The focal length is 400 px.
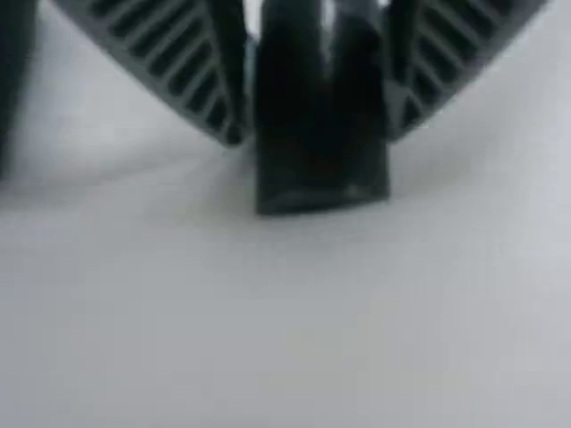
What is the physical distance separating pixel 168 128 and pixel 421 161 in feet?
0.240

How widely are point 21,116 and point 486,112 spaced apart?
0.136m

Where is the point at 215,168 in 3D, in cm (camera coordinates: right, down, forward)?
(-2.4, -1.4, 11.9)

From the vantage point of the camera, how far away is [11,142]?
0.417 ft

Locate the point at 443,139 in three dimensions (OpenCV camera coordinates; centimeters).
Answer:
(4.0, -2.0, 10.8)

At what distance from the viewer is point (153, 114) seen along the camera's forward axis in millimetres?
118

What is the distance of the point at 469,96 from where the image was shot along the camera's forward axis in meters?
0.104

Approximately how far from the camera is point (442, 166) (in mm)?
110

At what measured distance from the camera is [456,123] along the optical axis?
0.106 m

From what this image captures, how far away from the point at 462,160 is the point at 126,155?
97 millimetres

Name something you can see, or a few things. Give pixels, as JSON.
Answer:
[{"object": "dark sleeve", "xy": [321, 178]}]

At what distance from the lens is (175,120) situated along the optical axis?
11.7 centimetres

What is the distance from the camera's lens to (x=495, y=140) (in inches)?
4.17

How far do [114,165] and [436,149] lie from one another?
95mm

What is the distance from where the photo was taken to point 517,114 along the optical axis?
10.4 cm
